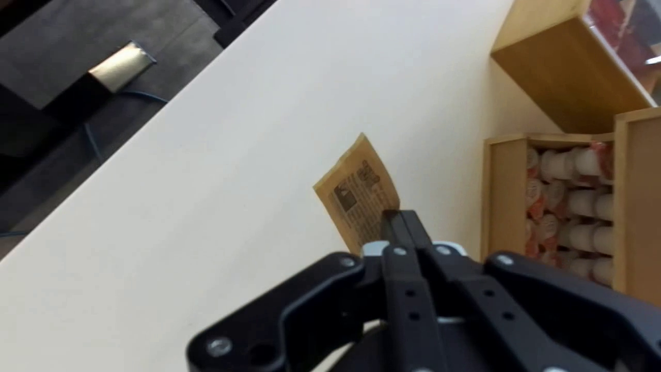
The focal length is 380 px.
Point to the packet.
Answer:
[359,193]

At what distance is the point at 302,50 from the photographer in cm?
32.7

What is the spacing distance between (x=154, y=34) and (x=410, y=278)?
1.187 m

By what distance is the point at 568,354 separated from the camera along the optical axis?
0.247 ft

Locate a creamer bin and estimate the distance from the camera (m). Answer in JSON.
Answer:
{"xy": [505, 197], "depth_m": 0.391}

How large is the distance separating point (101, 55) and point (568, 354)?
1214 millimetres

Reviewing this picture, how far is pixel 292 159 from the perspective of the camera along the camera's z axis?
1.058ft

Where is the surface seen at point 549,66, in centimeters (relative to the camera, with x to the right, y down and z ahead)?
(23.6, -13.2, 41.1)

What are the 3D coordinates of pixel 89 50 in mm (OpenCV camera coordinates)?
(-641, -364, 1003)

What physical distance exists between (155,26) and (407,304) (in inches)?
47.44

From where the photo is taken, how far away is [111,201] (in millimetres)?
269

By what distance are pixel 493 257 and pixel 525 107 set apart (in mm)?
396

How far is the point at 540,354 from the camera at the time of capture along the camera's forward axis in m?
0.074

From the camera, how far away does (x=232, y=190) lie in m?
0.302

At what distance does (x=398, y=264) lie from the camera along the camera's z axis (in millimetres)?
120

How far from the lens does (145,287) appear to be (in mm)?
278

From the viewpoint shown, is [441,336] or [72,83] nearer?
[441,336]

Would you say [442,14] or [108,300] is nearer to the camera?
[108,300]
